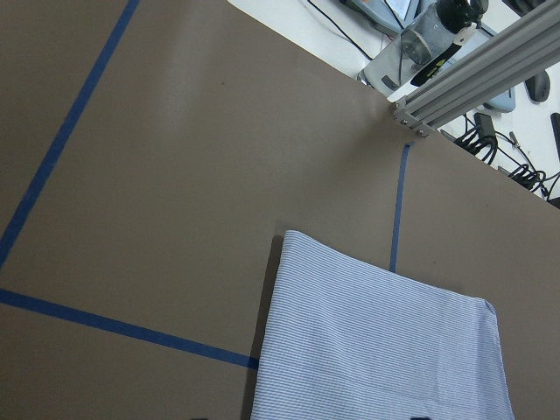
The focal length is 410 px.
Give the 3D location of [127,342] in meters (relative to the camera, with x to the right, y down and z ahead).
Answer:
(-0.130, 0.111, 0.347)

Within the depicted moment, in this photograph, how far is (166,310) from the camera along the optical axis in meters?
0.370

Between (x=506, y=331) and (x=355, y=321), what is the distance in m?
0.282

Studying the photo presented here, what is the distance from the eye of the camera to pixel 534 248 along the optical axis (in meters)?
0.689

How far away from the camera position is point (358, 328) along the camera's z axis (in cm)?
46.1

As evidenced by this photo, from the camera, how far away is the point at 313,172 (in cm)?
50.0

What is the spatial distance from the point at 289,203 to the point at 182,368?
208mm

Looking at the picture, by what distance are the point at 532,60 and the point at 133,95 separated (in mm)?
439

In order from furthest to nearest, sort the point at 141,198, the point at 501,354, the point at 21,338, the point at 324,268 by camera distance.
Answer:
the point at 501,354 → the point at 324,268 → the point at 141,198 → the point at 21,338

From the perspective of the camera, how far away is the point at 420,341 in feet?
1.645

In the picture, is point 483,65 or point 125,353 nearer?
point 125,353

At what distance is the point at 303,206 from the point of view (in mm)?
478

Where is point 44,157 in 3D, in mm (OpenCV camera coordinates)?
(-207, -48, 355)

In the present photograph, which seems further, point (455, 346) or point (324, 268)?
point (455, 346)

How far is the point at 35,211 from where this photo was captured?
1.117 ft

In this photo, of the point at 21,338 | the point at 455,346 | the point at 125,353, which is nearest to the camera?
the point at 21,338

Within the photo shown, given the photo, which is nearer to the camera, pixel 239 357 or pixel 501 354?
pixel 239 357

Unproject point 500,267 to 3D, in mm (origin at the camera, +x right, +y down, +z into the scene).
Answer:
(341, 85, 629)

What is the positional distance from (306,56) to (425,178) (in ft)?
0.804

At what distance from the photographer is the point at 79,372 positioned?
324 mm

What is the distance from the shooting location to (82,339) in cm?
33.1

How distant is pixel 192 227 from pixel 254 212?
72 mm

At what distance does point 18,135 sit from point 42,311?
0.502 ft
